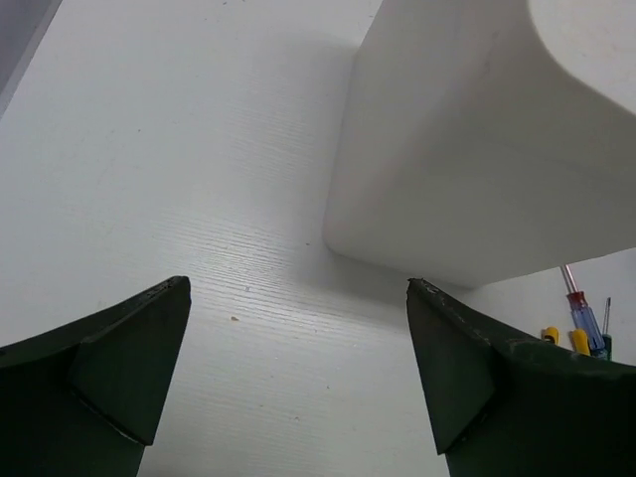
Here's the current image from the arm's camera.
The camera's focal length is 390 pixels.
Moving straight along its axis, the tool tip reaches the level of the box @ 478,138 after 8.0cm.
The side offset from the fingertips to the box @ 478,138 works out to 8.8cm to the right.
